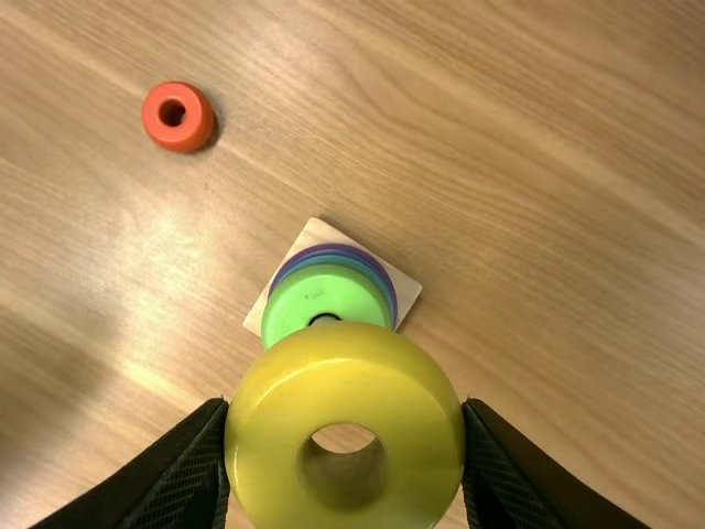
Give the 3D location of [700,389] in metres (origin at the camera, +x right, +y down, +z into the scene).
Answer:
(0.249, 0.087, 0.297)

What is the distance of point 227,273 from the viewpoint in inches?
11.29

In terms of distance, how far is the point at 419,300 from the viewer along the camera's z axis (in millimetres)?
290

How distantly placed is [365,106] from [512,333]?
7.21 inches

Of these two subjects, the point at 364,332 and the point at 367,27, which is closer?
the point at 364,332

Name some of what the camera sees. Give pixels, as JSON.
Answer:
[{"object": "peg", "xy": [325, 314]}]

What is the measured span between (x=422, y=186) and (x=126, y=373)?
0.775 ft

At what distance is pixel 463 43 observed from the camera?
28.2cm

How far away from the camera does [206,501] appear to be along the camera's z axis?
82mm

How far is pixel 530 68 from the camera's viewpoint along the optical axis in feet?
0.931

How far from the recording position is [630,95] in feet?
0.938

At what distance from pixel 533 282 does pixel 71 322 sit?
1.032ft

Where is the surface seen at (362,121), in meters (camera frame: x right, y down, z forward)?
(0.012, -0.096, 0.284)

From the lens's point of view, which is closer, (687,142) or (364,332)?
(364,332)

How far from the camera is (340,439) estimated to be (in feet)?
0.961

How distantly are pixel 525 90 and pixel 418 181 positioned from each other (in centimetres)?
9.5

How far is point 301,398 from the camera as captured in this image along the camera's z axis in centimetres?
7.6
